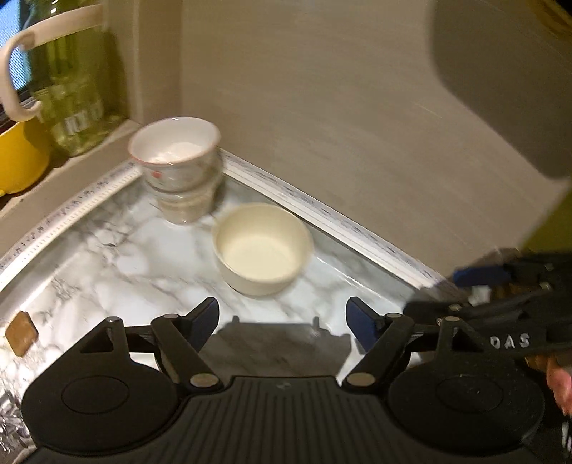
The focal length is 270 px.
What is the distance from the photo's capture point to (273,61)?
0.795 feet

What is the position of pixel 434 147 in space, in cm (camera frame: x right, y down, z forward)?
(13.7, -8.3, 20.6)

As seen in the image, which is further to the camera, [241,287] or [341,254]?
[341,254]

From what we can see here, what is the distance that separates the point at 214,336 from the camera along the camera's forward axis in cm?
27.6

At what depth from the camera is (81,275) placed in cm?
28.4

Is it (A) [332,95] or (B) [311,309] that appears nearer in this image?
(A) [332,95]

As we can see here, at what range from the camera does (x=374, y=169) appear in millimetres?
261

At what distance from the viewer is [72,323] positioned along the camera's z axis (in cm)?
24.1

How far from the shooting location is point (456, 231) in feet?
0.790

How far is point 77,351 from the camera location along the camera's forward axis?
0.200 ft

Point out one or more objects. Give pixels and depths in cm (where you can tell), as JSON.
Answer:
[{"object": "cream bowl", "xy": [263, 248], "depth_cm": 36.3}, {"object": "small brown block", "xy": [21, 337]}, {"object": "marble counter", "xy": [125, 261], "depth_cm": 31.3}, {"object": "green glass jar", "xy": [75, 82]}, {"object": "grey wall", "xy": [340, 125], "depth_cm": 25.2}]

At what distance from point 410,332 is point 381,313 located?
26.2cm

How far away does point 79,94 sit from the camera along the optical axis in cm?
21.1

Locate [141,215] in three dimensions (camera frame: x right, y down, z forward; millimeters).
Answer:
(-216, -35, 366)

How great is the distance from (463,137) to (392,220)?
0.127 meters

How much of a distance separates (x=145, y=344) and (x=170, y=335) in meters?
0.014

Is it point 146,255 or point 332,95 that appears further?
point 146,255

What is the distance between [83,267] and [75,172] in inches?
5.10
